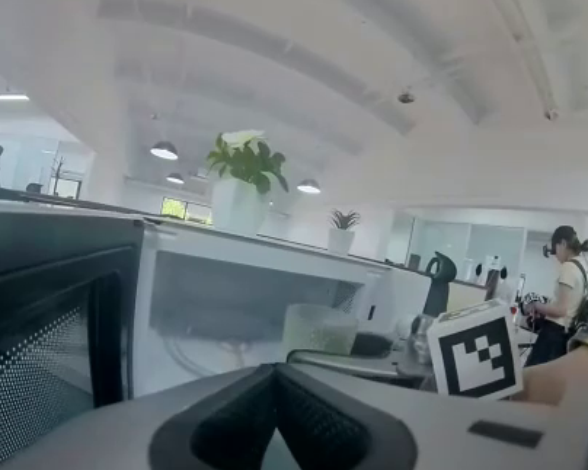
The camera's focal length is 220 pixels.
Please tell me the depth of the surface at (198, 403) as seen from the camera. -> Around 0.059 m.
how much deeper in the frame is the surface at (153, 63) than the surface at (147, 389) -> 2.556 m farther.
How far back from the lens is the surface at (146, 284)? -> Roughly 0.189 m from the viewpoint.
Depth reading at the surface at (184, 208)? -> It's roughly 5.664 m from the lens.
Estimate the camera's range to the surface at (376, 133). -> Its depth is about 4.143 m.
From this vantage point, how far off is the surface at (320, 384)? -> Looks like 0.078 m.
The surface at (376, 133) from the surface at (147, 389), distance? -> Close to 4.883 m.
